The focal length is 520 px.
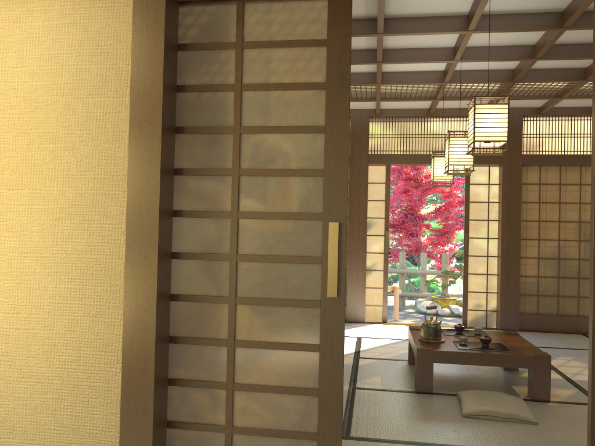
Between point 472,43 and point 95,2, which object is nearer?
point 95,2

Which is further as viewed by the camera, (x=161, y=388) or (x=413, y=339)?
(x=413, y=339)

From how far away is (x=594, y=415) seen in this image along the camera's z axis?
1946mm

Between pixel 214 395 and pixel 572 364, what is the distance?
14.0 feet

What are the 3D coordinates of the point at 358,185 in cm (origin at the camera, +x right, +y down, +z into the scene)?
(86, -52, 721)

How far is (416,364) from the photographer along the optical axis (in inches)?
161

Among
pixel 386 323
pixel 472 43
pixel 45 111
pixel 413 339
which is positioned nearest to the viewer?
pixel 45 111

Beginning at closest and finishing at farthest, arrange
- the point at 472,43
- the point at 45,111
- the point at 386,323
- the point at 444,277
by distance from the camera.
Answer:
1. the point at 45,111
2. the point at 472,43
3. the point at 386,323
4. the point at 444,277

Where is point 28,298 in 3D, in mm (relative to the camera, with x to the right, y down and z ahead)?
(-1131, 317, 2169)

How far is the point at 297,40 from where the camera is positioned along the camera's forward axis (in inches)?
84.6

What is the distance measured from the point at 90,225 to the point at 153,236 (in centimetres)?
30

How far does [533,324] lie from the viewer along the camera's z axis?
6874 mm

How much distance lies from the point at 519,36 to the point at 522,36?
0.08 feet

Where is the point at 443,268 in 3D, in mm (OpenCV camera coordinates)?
(2749, 850, 9732)

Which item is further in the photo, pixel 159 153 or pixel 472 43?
pixel 472 43

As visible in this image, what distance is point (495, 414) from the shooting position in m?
3.49

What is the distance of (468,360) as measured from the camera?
401 centimetres

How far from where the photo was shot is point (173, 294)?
87.1 inches

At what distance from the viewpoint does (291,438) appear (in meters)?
2.12

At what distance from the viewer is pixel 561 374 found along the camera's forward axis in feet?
15.5

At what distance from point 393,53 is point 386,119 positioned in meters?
2.34

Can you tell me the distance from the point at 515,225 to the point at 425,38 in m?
3.30

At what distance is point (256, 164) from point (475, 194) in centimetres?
566
